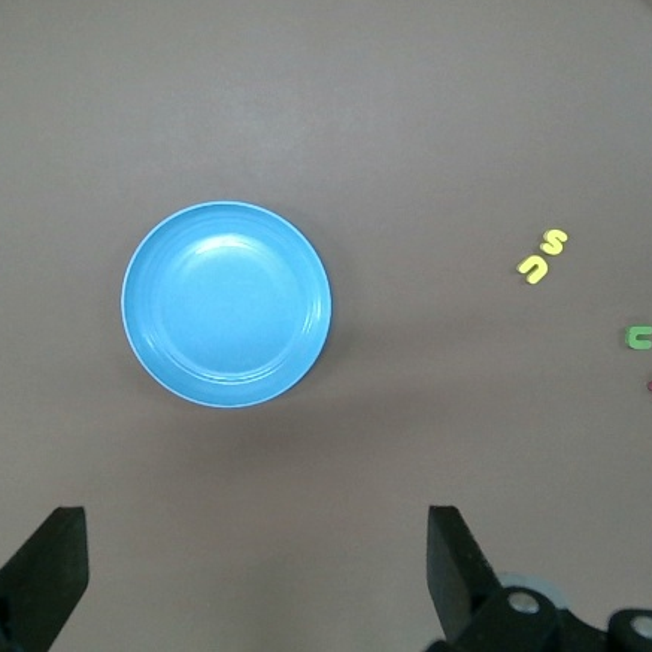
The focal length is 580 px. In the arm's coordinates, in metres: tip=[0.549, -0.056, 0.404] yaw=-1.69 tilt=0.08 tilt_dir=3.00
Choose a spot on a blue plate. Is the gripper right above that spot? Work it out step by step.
Blue plate: at (226, 290)
Going straight down, the gripper lands at: (285, 295)
Gap right in the picture ≈ -0.057 m
Gap up in the picture ≈ 0.006 m
Picture right, in the arm's axes = (cos(yaw), sin(yaw)) = (cos(-1.69), sin(-1.69)) = (-0.119, -0.993)
Picture up, in the arm's axes = (-sin(yaw), cos(yaw)) = (0.993, -0.119)
Move = gap right * picture right + gap up * picture up = -0.057 * (-0.119, -0.993) + 0.006 * (0.993, -0.119) = (0.013, 0.056) m
New position = tip + move = (0.549, -0.056) + (0.013, 0.056) = (0.562, 0.000) m
Distance to move = sqrt(0.013^2 + 0.056^2) = 0.057 m
Lined up (within 0.02 m)? 0.057 >= 0.02, so no
